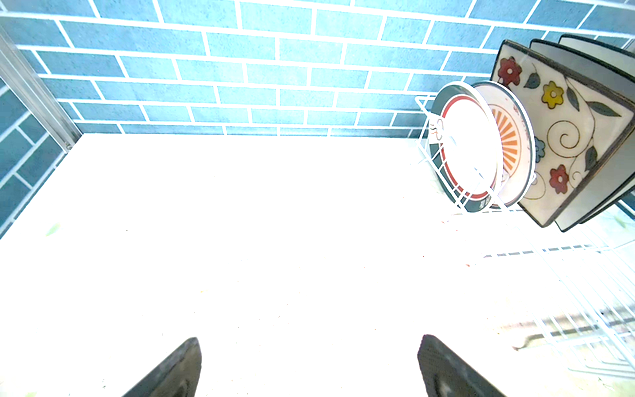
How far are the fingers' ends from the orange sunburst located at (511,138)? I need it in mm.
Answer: 364 mm.
